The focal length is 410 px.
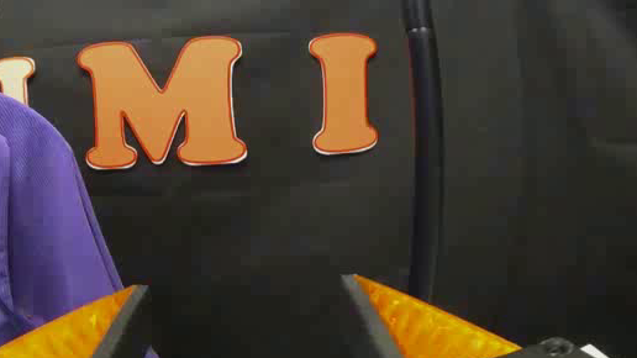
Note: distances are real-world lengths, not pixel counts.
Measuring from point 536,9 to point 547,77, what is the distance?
237 mm

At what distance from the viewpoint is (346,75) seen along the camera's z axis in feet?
3.029

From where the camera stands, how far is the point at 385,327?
0.386 feet

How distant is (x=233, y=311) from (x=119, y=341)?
98.4 cm

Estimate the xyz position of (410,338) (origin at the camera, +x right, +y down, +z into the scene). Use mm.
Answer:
(30, 56, 110)

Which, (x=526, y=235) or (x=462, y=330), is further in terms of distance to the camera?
(x=526, y=235)

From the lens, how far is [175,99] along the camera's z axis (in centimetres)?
83.5

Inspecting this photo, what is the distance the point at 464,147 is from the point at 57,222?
97.3cm

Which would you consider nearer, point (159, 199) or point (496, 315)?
point (159, 199)

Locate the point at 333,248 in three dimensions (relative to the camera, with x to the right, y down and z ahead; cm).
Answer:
(4.5, 20.8, 102.6)

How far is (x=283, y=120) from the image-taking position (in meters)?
0.912

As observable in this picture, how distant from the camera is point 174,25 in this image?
2.605 feet

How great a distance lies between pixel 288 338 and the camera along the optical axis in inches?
41.89

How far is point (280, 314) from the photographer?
3.405 ft

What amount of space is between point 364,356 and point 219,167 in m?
0.831

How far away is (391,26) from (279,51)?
304 mm

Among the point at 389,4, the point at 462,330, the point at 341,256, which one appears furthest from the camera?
the point at 341,256

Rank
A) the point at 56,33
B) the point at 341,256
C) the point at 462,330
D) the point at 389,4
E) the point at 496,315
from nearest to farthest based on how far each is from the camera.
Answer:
the point at 462,330, the point at 56,33, the point at 389,4, the point at 341,256, the point at 496,315

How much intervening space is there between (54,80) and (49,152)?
51.6cm

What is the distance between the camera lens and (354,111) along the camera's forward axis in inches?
37.38

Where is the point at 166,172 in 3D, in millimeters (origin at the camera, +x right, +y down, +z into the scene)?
(-353, -12, 873)

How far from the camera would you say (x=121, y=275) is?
908 millimetres

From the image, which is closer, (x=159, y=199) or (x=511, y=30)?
(x=159, y=199)
